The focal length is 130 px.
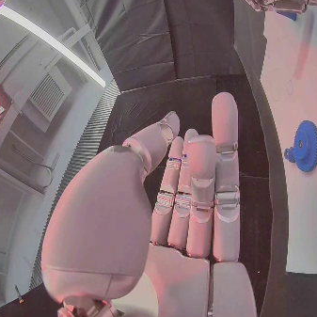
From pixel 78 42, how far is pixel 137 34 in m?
2.045

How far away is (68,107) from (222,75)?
7.454 feet

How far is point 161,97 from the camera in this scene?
1211 millimetres

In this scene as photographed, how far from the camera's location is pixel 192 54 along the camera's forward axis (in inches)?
41.24

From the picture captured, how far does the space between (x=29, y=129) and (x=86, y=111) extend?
3.064 ft

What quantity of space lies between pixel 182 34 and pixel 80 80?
2.104 m

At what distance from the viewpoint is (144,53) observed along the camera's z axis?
1158 mm

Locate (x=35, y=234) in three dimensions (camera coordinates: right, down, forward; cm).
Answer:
(-140.2, 68.6, 91.0)

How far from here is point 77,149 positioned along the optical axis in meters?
1.322

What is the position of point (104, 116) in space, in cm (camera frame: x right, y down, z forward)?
(-66.1, -42.9, 145.2)

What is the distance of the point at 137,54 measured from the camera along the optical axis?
118.0cm

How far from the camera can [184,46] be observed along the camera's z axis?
3.323 feet

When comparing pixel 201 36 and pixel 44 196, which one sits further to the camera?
pixel 44 196

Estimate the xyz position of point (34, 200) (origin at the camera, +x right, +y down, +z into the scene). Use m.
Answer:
(-1.586, 0.412, 1.100)

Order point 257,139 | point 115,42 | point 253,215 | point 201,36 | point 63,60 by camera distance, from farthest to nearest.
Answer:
point 63,60 → point 115,42 → point 201,36 → point 257,139 → point 253,215

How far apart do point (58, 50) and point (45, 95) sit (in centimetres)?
71.4

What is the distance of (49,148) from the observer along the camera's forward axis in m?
1.453

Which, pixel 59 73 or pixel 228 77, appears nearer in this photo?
pixel 228 77

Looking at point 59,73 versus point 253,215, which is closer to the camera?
point 253,215

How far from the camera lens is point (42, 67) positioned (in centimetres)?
113.8

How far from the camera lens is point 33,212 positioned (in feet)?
3.413

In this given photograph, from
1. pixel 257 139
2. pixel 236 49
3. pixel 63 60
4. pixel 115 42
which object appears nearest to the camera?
pixel 236 49

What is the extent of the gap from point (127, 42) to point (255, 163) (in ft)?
4.552
